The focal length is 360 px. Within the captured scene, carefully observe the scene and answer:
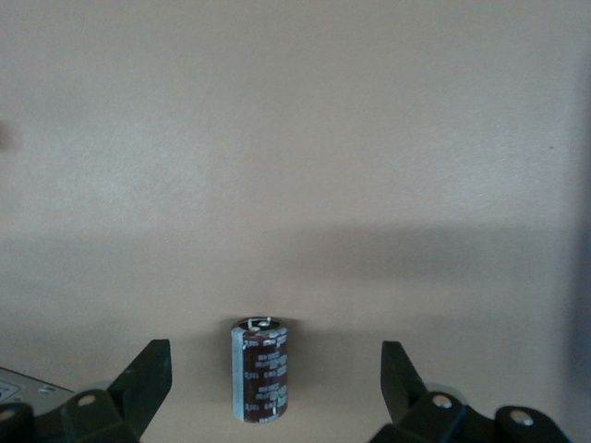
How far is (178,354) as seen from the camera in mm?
206

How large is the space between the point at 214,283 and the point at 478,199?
0.521 feet

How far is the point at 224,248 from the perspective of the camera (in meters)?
0.203

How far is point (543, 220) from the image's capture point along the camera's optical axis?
206mm

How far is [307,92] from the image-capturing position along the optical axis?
0.200 meters

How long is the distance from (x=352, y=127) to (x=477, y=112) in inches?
2.86

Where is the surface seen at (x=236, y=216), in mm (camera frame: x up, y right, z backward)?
(5, -35, -202)

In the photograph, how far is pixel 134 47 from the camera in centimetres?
19.7

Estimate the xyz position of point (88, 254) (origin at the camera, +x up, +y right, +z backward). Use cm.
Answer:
(-1.6, -11.9, -20.2)

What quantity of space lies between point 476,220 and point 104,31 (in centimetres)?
23.5

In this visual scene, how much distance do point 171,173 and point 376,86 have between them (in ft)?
0.411

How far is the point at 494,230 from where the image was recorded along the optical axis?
0.206 m

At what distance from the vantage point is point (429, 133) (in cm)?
20.2

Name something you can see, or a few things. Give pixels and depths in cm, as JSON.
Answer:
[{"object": "brown capacitor", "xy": [259, 369], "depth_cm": 17.7}]

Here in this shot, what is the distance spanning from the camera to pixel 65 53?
197 mm
